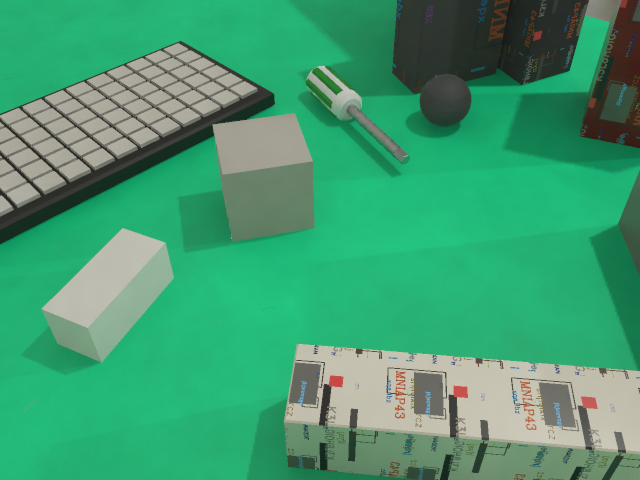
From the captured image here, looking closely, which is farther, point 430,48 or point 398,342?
point 430,48

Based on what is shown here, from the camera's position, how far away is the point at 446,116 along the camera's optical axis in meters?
0.497

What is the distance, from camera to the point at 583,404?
288 mm

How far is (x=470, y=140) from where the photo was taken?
505 millimetres

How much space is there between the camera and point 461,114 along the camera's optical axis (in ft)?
1.635

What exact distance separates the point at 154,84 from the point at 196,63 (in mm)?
43

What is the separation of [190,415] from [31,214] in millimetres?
190

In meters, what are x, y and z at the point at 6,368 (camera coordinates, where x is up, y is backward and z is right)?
(-0.070, -0.356, -0.171)

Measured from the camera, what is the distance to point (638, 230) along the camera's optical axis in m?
0.403

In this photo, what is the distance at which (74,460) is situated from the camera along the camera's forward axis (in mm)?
317

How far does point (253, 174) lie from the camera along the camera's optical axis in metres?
0.394

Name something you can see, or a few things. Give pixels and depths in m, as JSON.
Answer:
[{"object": "cube", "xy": [265, 176], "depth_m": 0.397}, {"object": "ball", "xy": [445, 100], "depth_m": 0.491}]

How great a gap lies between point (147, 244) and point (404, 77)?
0.938 ft

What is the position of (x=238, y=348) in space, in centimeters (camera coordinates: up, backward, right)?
(-6.0, -36.4, -4.5)

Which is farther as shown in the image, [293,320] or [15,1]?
[15,1]

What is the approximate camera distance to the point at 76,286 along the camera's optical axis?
14.13 inches

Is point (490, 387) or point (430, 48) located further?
point (430, 48)

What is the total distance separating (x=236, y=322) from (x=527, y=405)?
0.168 meters
